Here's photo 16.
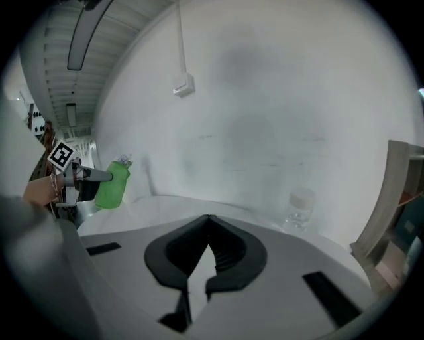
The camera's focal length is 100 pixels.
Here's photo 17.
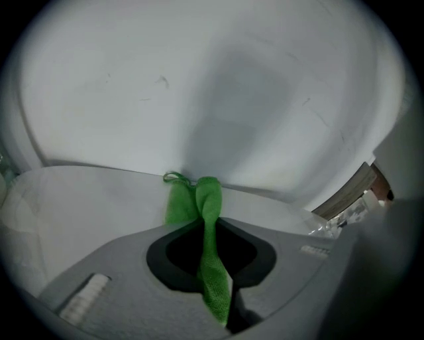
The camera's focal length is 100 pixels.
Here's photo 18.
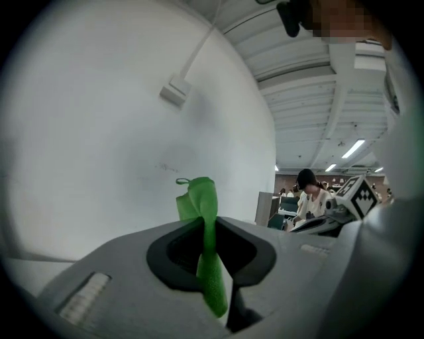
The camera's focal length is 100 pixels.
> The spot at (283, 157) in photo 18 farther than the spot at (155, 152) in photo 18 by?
About 130.3 inches.
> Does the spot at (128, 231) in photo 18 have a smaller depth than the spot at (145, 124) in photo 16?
Yes.
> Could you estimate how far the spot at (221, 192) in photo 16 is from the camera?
About 18.0 inches.
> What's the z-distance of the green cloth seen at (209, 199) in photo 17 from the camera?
About 4.1 inches.
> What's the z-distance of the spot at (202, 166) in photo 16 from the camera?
About 18.4 inches.
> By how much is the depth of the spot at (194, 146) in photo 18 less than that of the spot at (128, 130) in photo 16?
12.7 inches.
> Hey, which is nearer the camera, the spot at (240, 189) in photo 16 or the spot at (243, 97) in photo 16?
The spot at (243, 97) in photo 16.
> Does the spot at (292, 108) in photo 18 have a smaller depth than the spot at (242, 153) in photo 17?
No.
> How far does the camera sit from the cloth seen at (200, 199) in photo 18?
About 4.2 inches.
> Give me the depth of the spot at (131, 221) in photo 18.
About 8.4 inches.
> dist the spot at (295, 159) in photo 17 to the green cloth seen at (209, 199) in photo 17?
About 6.2 inches.
